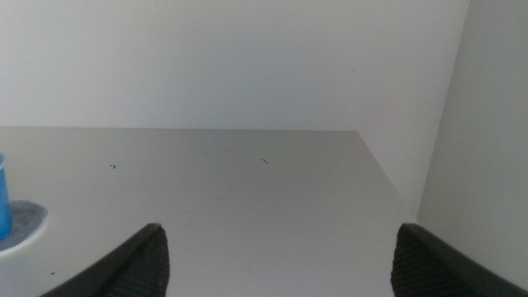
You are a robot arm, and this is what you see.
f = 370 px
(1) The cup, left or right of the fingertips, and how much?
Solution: 26.7 cm to the left
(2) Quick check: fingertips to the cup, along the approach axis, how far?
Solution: ~23.2 cm
